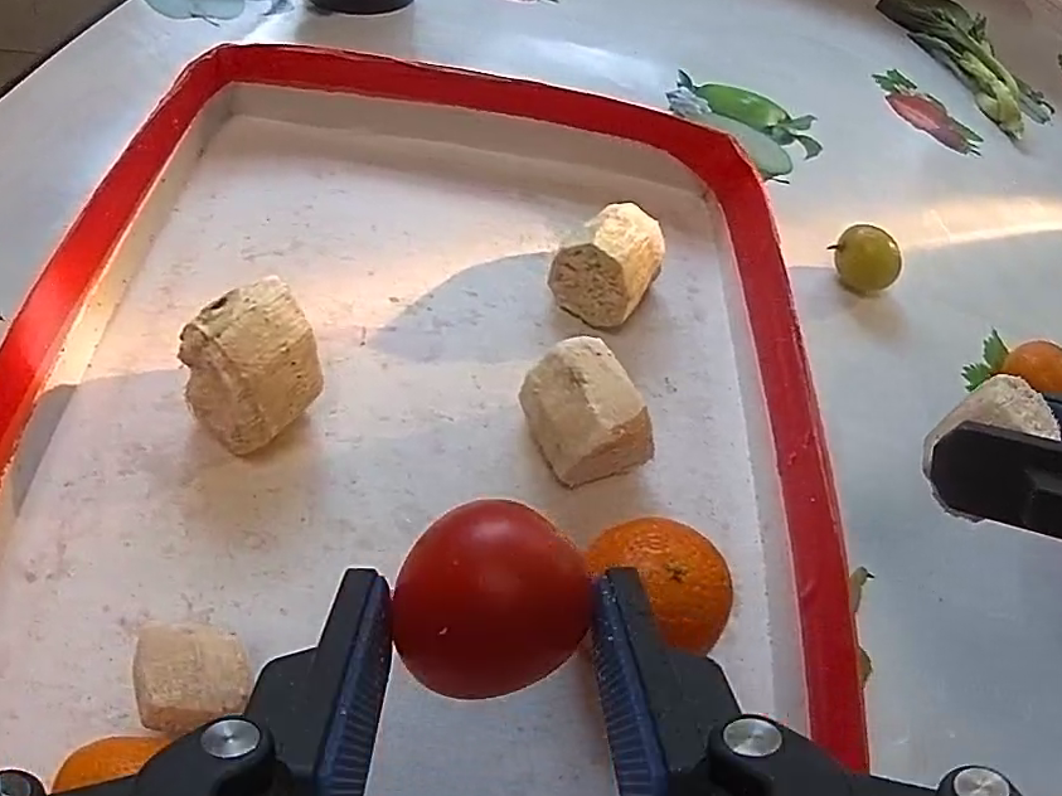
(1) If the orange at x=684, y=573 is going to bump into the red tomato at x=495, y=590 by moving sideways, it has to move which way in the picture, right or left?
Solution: left
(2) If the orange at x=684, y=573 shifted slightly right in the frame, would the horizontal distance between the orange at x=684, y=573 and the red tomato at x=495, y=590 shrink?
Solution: no
